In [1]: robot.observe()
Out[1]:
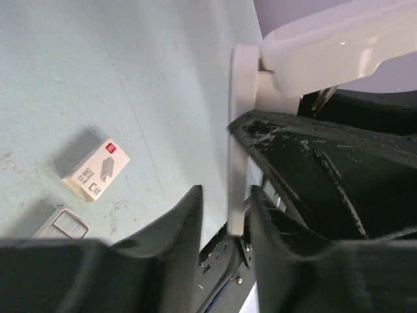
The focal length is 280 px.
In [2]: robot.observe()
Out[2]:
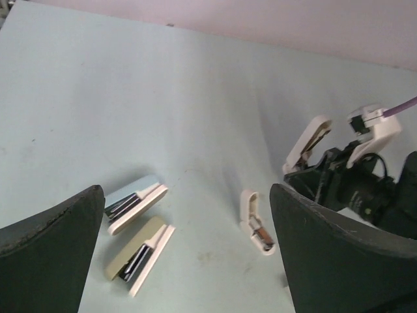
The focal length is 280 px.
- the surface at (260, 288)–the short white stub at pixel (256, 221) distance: 0.094 meters
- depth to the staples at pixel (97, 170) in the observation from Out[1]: 0.257 meters
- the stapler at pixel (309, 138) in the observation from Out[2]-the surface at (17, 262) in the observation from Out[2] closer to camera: The surface at (17, 262) in the observation from Out[2]
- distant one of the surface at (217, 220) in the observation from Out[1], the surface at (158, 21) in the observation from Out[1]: The surface at (217, 220) in the observation from Out[1]
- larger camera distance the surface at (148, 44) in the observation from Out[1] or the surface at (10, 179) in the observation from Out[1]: The surface at (148, 44) in the observation from Out[1]
